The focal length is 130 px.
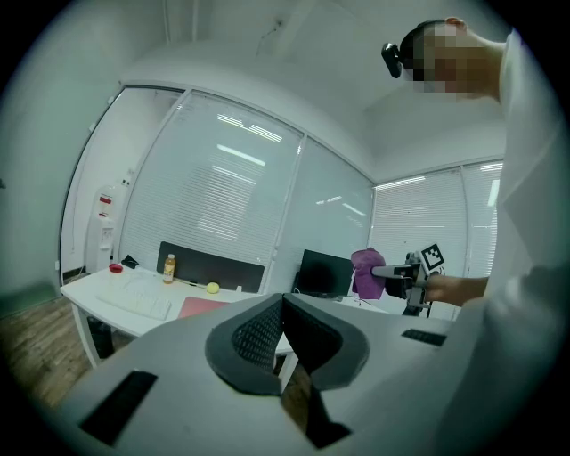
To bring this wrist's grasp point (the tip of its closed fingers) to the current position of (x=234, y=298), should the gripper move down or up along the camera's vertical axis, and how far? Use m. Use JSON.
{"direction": "down", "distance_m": 0.432}

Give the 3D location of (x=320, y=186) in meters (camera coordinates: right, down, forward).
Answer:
(0.391, -0.437, 1.317)

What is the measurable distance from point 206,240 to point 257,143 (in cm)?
91.6

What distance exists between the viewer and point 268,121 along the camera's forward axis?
109.5cm

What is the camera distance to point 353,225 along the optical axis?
1.514 metres

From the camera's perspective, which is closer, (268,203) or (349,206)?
(268,203)

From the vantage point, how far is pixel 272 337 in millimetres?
85

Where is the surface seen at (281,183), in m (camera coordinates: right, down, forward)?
(-0.002, -0.406, 1.146)

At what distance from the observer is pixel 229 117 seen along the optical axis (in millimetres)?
946

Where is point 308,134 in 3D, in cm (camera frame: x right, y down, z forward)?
(28.2, -100.2, 124.4)

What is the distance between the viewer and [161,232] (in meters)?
0.777

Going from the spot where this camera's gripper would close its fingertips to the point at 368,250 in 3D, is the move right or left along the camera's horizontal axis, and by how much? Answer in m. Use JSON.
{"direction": "right", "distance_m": 0.246}

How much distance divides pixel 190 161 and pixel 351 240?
1.784m

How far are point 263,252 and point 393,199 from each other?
5.765ft

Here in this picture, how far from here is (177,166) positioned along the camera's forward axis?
2.655 ft

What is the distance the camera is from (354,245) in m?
1.520

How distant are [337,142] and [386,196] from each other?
99.0cm

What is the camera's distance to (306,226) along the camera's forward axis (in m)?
1.247

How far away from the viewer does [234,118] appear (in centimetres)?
96.7

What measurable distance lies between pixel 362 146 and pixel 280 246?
1.910 metres

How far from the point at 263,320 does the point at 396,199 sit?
6.747ft

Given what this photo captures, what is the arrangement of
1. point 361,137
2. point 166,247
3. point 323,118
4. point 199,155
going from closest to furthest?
point 166,247, point 199,155, point 323,118, point 361,137

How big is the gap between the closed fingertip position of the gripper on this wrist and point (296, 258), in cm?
111.7

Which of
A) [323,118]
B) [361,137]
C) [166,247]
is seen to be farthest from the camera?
[361,137]

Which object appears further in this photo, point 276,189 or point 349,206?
point 349,206

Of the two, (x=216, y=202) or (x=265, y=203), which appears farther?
(x=265, y=203)

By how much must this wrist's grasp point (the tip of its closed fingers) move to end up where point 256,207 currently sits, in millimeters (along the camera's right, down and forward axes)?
(-210, -224, 952)
